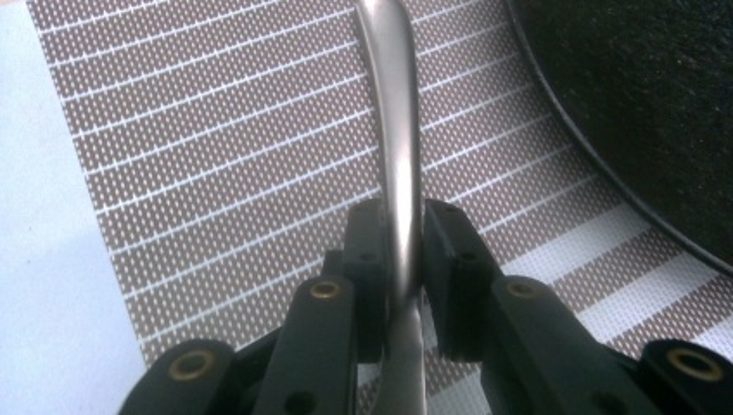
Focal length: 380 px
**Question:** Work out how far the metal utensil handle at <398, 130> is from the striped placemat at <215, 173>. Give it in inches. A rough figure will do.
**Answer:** ~2 inches

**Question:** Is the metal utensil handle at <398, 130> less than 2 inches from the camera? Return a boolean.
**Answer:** False

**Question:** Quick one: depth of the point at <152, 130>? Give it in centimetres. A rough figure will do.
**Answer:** ~11 centimetres

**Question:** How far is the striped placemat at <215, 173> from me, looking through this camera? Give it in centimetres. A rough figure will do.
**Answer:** ~11 centimetres

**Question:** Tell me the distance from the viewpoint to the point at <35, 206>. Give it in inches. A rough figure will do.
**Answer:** ~4 inches

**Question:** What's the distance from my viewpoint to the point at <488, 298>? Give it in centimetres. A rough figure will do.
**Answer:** ~7 centimetres

